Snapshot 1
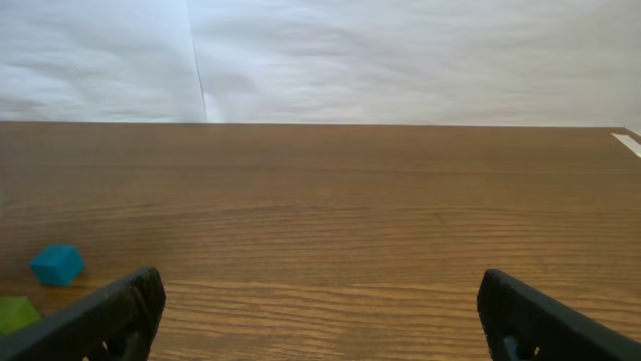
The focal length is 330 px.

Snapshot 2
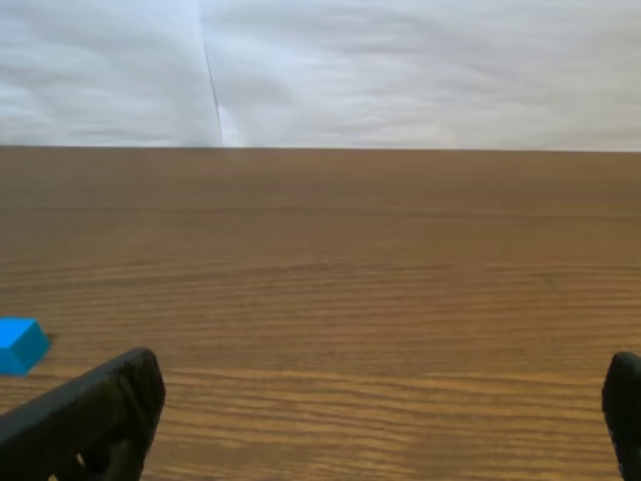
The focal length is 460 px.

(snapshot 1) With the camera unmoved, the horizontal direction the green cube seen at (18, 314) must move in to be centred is right.
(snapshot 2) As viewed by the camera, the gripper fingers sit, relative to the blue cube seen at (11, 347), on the right.
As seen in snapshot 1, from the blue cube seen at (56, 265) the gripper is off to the right.
